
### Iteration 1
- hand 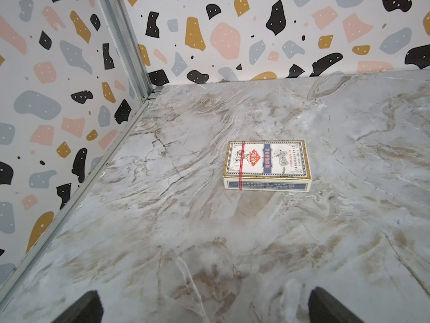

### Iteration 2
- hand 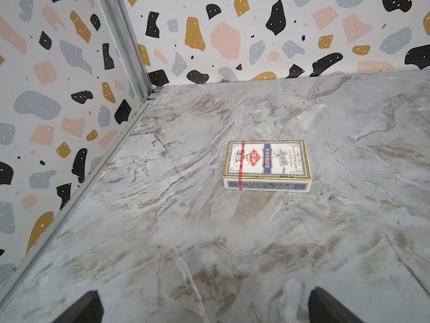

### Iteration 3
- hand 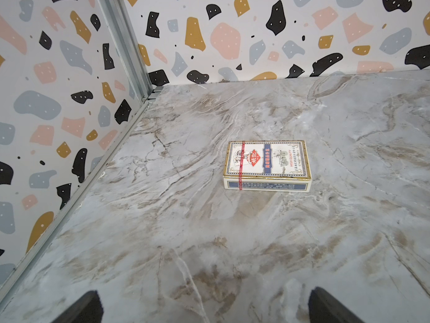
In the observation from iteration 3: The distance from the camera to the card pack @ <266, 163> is 0.225 meters.
